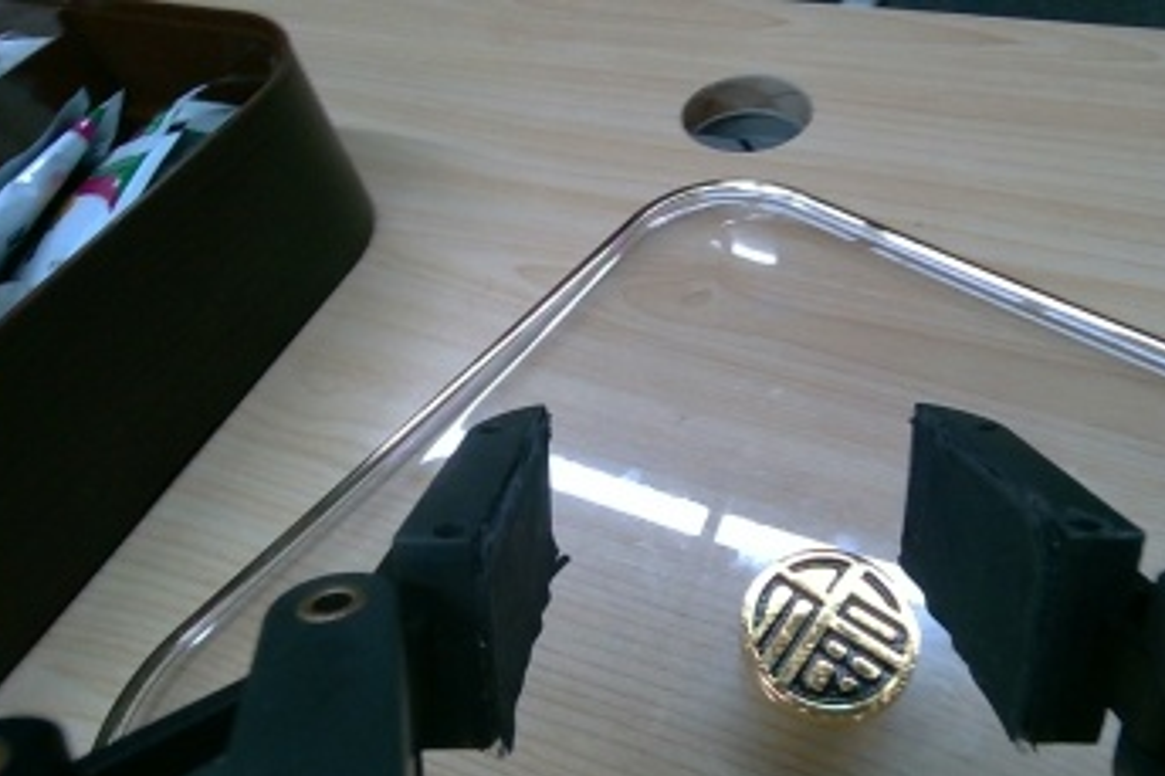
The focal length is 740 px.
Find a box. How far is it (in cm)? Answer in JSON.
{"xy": [96, 388], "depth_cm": 18.2}
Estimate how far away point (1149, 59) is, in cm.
27.7
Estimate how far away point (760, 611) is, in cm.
16.5
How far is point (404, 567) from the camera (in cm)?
7.0
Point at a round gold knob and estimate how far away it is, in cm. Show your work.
Pixel: (828, 618)
Edge pixels: (746, 635), (919, 635)
Size in the image = 919 - 746 = 173 px
Real size ~ 3.6 cm
Depth = focal length * real size / size in the image = 740 * 3.6 / 173 = 15.4 cm
